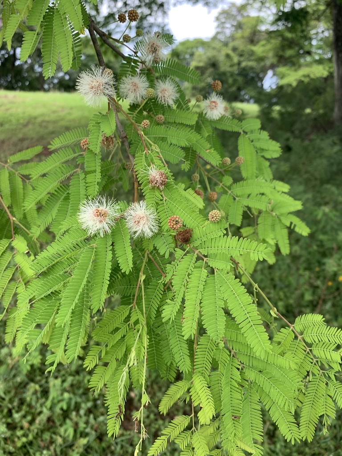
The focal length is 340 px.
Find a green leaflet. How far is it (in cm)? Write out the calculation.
Pixel: (244, 312)
Edge pixels: (219, 271), (264, 353)
Size in the image = √((264 − 219)² + (353 − 271)²) = 94 px
Real size ≈ 4.2 cm
Distance = focal length × real size / size in the image = 340 × 4.2 / 94 = 15.2 cm
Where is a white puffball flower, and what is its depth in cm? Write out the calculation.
Pixel: (98, 215)
Edge pixels: (79, 222), (119, 207)
Size in the image = √((119 − 79)² + (222 − 207)²) = 43 px
Real size ≈ 2.1 cm
Distance = focal length × real size / size in the image = 340 × 2.1 / 43 = 16.6 cm
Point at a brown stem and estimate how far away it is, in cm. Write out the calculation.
Pixel: (127, 147)
Edge pixels: (112, 100), (136, 201)
Size in the image = √((136 − 112)² + (201 − 100)²) = 104 px
Real size ≈ 6.6 cm
Distance = focal length × real size / size in the image = 340 × 6.6 / 104 = 21.6 cm
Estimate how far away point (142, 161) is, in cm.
17.9
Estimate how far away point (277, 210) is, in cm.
26.3
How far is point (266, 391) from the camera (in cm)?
16.4
